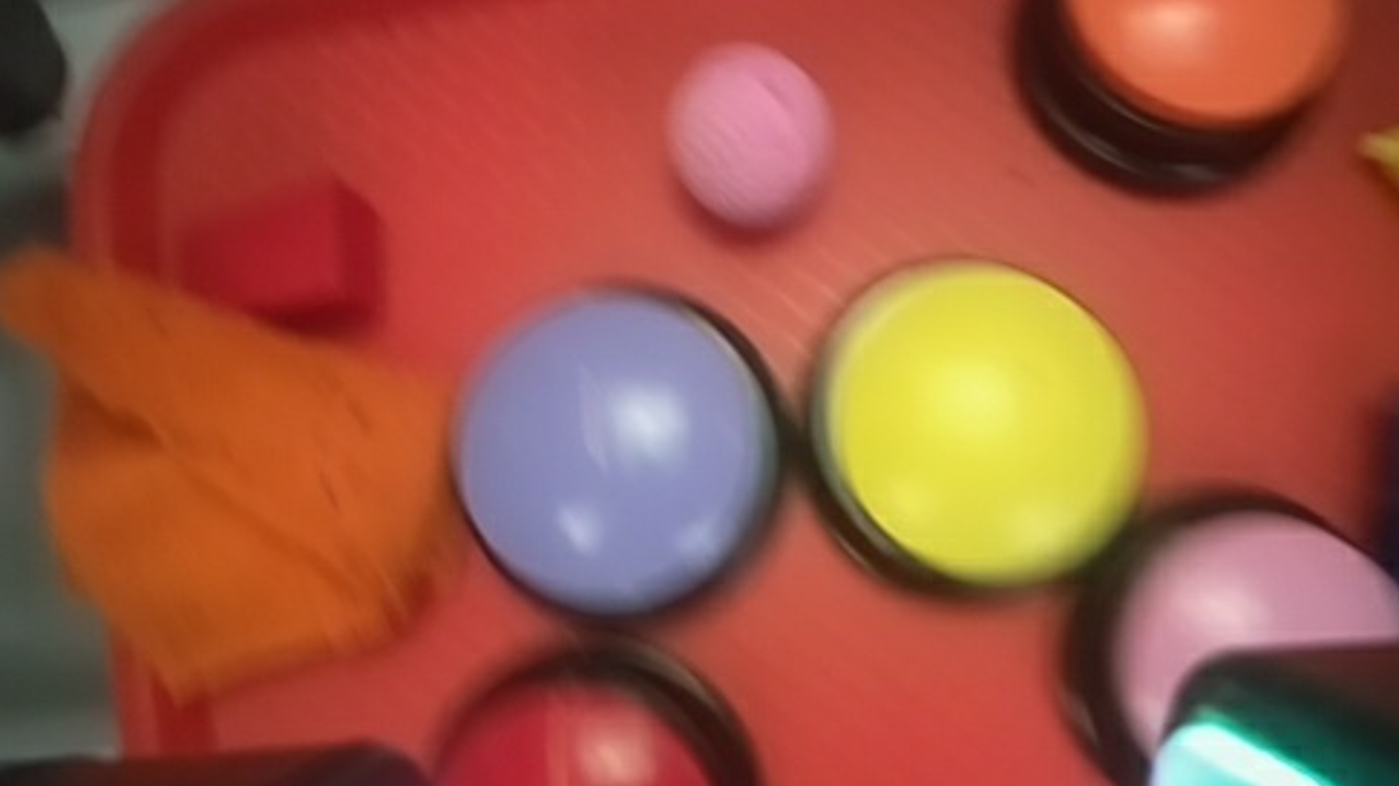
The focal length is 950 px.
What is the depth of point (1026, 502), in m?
0.220
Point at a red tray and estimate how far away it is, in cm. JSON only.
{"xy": [476, 70], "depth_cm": 26.8}
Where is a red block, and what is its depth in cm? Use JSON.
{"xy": [292, 257], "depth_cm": 24.3}
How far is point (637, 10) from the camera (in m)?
0.270
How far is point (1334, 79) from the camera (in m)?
0.270
